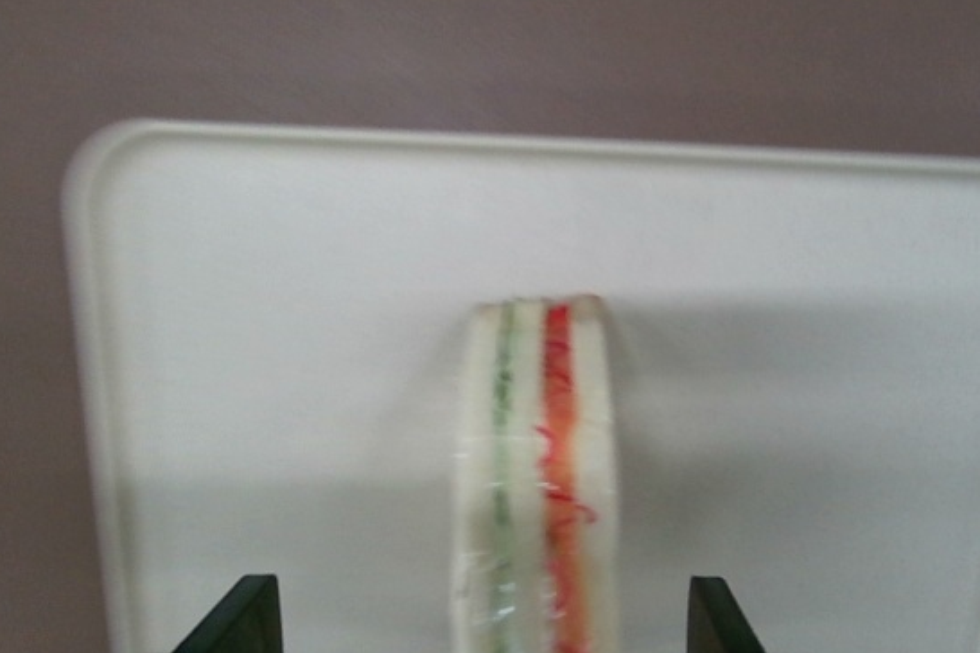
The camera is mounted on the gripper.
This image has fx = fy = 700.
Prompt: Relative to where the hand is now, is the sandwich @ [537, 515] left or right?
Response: right

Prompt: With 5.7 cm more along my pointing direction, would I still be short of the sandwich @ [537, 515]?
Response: nope

